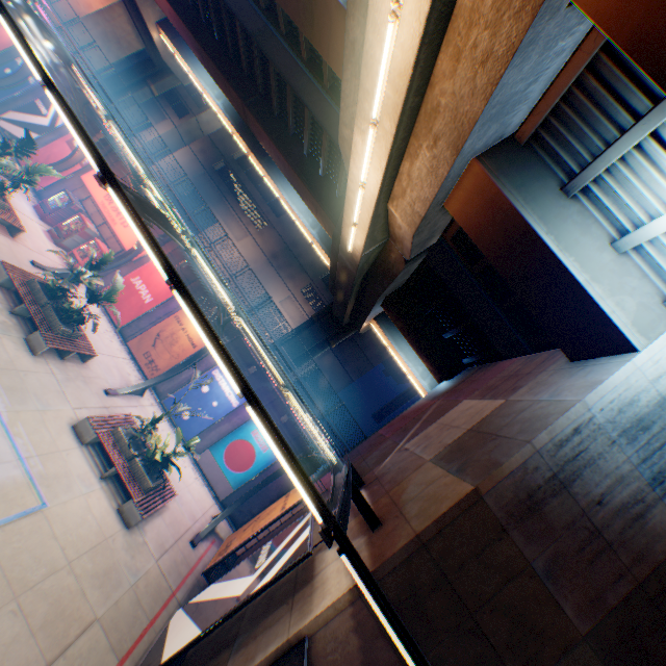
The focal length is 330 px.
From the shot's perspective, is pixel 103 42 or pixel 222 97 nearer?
pixel 222 97

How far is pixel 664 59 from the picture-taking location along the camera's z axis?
4.54 meters

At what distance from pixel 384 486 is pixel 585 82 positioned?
10.8 metres

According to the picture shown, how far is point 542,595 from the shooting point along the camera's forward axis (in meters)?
6.38

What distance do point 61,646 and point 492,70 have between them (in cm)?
1415

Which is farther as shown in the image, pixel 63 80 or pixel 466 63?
pixel 63 80

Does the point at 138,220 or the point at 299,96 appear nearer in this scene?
the point at 138,220

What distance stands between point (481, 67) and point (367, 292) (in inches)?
529

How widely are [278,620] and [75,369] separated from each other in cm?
1214

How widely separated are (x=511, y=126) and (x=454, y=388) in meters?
11.0

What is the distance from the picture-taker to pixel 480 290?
15805mm

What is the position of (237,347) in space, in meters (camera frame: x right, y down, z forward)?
(-5.45, 0.80, 19.05)

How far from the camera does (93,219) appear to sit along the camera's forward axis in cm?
2023

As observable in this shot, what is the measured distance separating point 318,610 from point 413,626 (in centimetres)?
179

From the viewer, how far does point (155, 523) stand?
12.1m

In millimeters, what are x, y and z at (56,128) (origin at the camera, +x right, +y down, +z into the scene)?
(-17670, -13078, 21297)

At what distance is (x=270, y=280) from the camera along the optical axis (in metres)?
41.6

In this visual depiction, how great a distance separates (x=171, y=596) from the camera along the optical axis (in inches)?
420

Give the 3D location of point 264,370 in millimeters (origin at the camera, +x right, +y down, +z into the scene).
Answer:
(-3665, 2042, 17906)

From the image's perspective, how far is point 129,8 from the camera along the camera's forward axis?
1114 inches

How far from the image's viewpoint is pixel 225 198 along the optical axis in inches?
1715

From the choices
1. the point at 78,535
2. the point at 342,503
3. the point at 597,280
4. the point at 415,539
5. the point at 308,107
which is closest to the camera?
the point at 342,503

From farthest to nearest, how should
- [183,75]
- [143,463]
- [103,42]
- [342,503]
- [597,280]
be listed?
[183,75] > [103,42] > [143,463] > [597,280] > [342,503]
